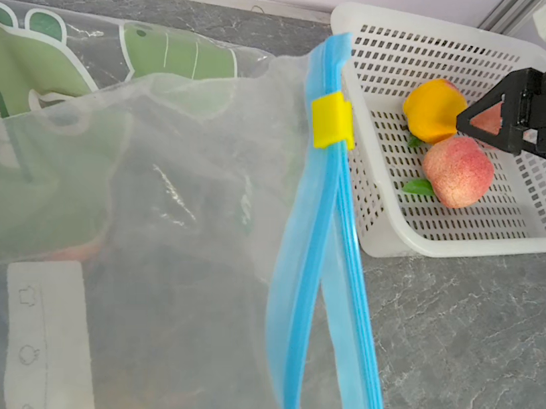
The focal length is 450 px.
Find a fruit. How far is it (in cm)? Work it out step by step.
Location: (456, 164)
Edges: (444, 140), (475, 201)
Size in the image = √((475 − 444)² + (201 − 140)²) = 68 px
Real size ≈ 7.1 cm
Distance = focal length × real size / size in the image = 450 × 7.1 / 68 = 47.0 cm
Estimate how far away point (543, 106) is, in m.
0.38
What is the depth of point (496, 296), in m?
0.52
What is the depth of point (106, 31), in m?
0.35
